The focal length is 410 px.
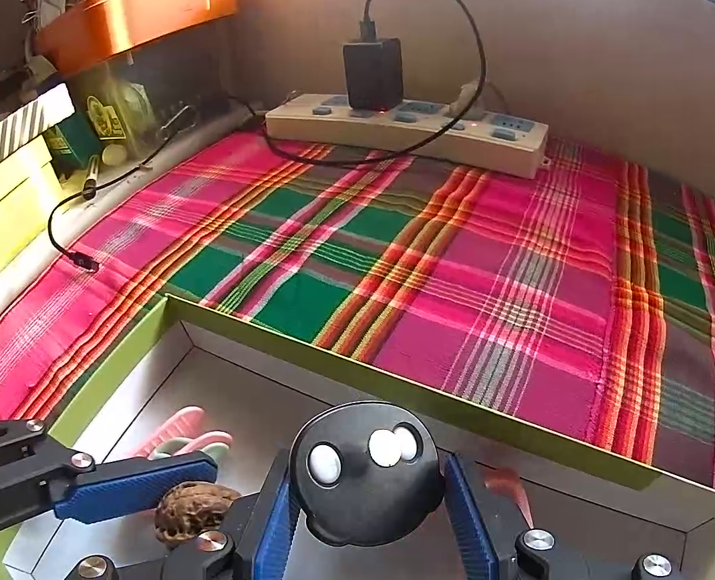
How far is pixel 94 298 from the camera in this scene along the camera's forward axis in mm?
239

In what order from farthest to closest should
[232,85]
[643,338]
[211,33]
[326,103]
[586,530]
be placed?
[232,85] > [211,33] > [326,103] > [643,338] > [586,530]

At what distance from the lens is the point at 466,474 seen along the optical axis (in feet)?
0.324

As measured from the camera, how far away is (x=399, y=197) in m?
0.278

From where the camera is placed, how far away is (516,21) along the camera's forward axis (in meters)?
0.312

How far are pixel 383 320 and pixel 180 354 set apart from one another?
0.100 m

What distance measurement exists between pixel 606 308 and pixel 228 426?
19.6 cm

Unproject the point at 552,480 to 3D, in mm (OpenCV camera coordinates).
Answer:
(68, 63, 118)

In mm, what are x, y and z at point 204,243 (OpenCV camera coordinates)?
(-102, -34, 262)

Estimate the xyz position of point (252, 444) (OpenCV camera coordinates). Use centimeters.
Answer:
(-4.2, 6.0, 15.1)

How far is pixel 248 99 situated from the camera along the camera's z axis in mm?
507

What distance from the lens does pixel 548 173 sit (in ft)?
0.989

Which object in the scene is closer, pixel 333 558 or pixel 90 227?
pixel 333 558

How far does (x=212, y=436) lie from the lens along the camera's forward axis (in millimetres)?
137

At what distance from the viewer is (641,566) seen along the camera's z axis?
0.174 ft

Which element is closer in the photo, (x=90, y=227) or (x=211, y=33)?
(x=90, y=227)

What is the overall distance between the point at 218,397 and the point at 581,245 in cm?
22.3

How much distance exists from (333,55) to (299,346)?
0.408 meters

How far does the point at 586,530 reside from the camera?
10.9 cm

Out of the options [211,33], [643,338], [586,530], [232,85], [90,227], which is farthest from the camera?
[232,85]

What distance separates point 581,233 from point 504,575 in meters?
0.234

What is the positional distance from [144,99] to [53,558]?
452 mm

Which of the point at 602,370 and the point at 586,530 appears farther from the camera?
the point at 602,370
